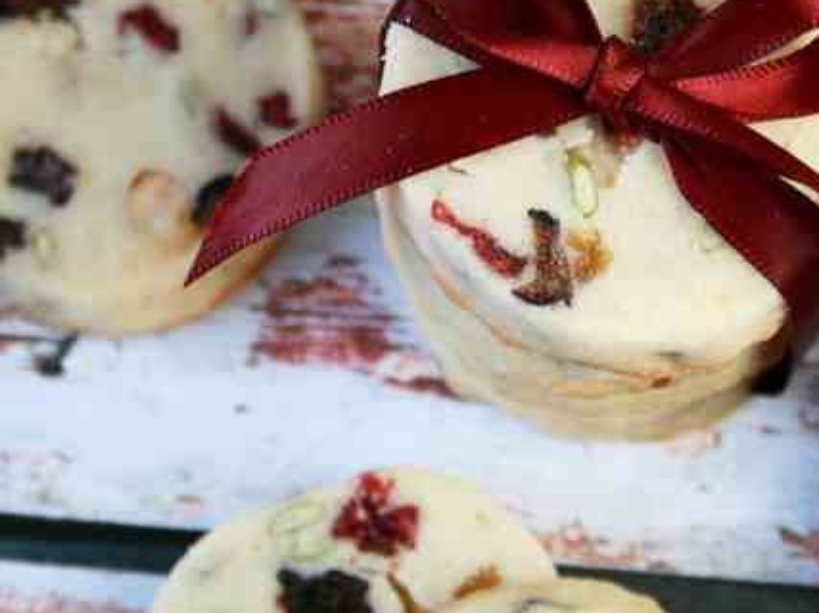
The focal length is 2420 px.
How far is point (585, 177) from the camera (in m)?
0.28
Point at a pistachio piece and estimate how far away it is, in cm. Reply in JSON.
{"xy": [582, 184], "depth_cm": 28.1}
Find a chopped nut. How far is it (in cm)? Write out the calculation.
Pixel: (162, 207)
Opposite edges: (137, 175), (187, 244)
Size in pixels = sqrt((187 - 137)**2 + (244 - 175)**2) = 85 px
Physical size ~ 1.1 cm
Depth = focal length * physical size / size in pixels = 2420 * 1.1 / 85 = 31.3 cm
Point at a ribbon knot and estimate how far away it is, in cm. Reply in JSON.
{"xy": [614, 81], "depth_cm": 27.6}
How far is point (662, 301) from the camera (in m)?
0.28
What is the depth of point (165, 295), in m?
0.32
